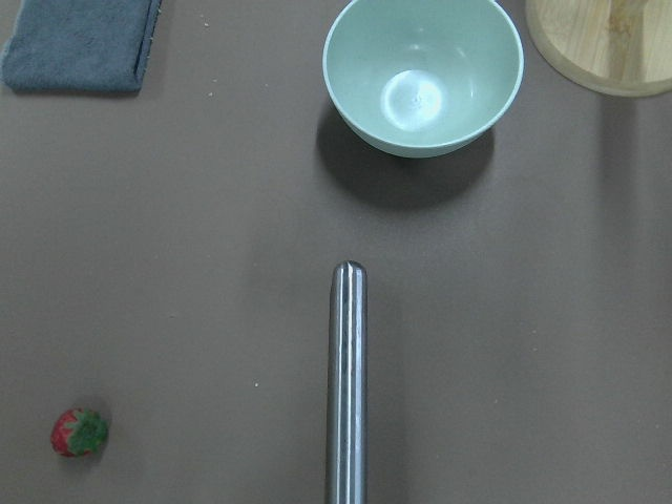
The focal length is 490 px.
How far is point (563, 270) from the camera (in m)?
0.341
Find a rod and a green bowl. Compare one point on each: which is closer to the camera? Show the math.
Rod: at (347, 377), depth: about 31.6 cm
Green bowl: at (421, 74), depth: about 37.8 cm
Depths: 31.6 < 37.8
Answer: rod
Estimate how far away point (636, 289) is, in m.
0.334
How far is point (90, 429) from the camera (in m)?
0.321
